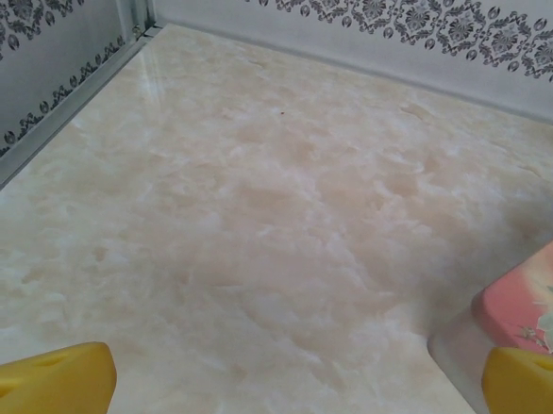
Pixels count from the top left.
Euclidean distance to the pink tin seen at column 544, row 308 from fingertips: 7.9 inches.
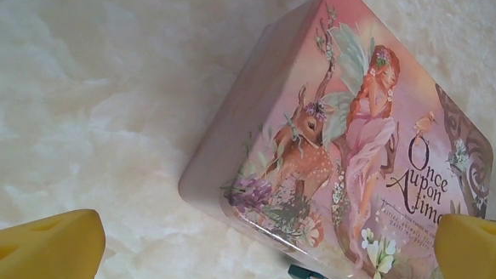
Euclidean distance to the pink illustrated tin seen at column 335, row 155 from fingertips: 4.9 inches.
